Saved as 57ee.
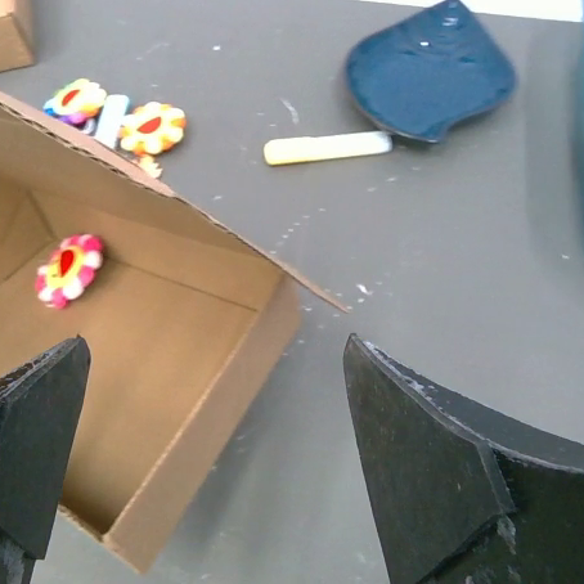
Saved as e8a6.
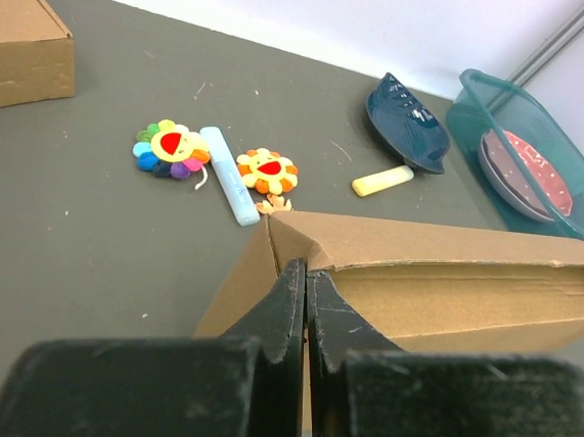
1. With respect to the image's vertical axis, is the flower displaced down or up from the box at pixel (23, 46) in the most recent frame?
down
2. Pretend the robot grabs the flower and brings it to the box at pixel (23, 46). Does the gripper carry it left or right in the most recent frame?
left
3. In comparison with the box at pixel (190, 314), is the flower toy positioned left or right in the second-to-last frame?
left
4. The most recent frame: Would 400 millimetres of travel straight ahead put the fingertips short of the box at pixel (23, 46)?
no
